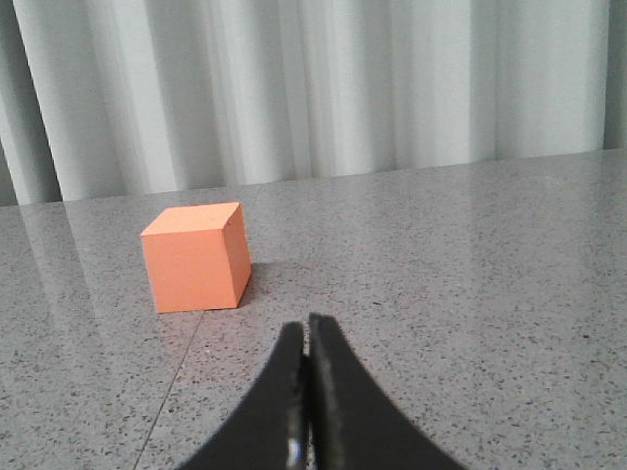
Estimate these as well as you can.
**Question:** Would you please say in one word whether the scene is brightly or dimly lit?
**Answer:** Bright

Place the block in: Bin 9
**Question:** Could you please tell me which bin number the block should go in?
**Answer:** The block should go in bin 9.

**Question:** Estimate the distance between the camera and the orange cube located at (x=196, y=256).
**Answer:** 0.372 metres

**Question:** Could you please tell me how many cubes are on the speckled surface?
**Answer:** There is one cube on the surface.

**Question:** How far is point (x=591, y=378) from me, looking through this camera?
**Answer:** 0.277 metres

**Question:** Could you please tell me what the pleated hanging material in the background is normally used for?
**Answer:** Covering windows or screening an area

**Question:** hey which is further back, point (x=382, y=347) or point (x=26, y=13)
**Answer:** Point (x=26, y=13)

